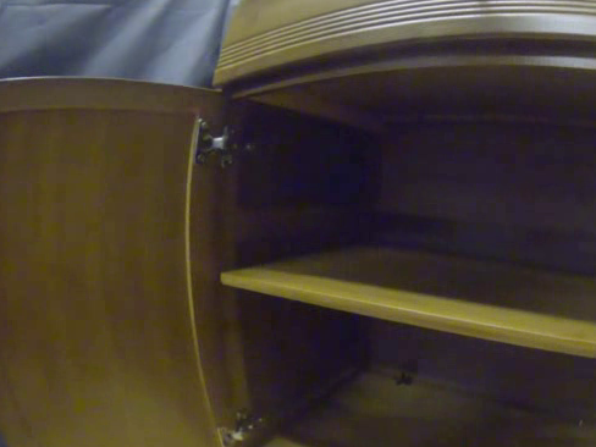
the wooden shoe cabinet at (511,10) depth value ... 205 millimeters
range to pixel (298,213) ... 495 millimeters
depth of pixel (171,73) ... 884 millimeters
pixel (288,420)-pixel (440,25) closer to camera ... pixel (440,25)
